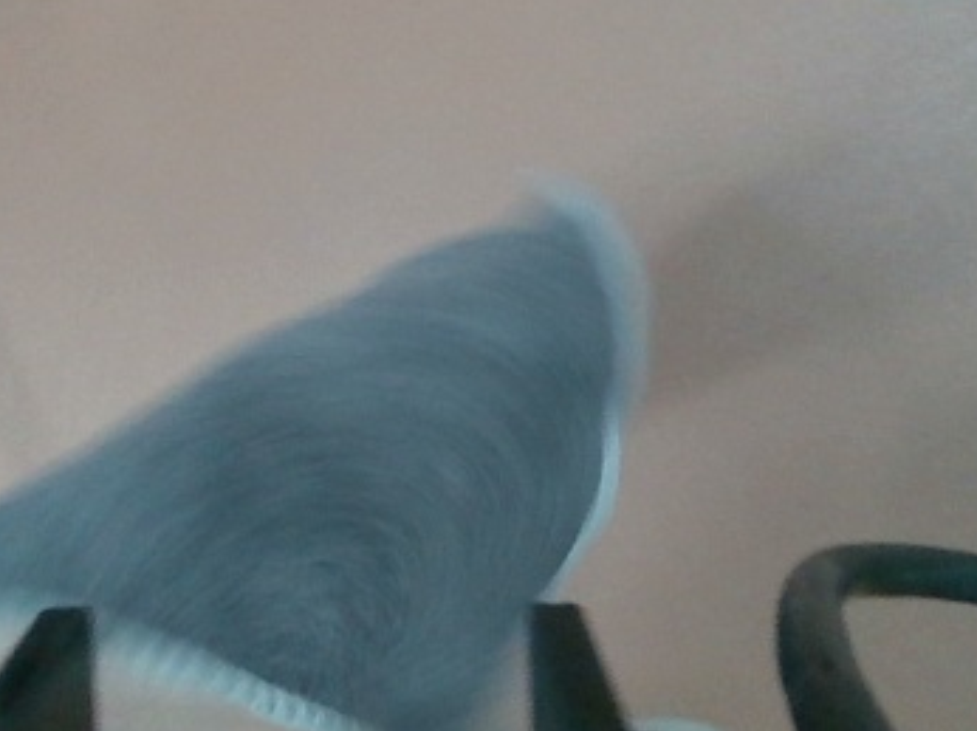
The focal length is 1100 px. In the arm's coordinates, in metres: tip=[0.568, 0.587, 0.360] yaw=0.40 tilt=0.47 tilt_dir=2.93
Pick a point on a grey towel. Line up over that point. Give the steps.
Grey towel: at (328, 534)
Going straight down, the gripper lands at: (434, 584)
Offset right in the image ~ -0.016 m
Offset up in the image ~ 0.011 m
Image right, in the arm's axes = (cos(yaw), sin(yaw)) = (cos(0.40), sin(0.40)) = (0.921, 0.389)
Image up, in the arm's axes = (-sin(yaw), cos(yaw)) = (-0.389, 0.921)
Move = offset right * image right + offset up * image up = -0.016 * (0.921, 0.389) + 0.011 * (-0.389, 0.921) = (-0.019, 0.004) m
Target = tip + move = (0.568, 0.587) + (-0.019, 0.004) = (0.549, 0.591) m
Length of the move = sqrt((-0.019)**2 + 0.004**2) = 0.019 m
Lined up before the move (within 0.02 m)? 0.019 < 0.02, so yes
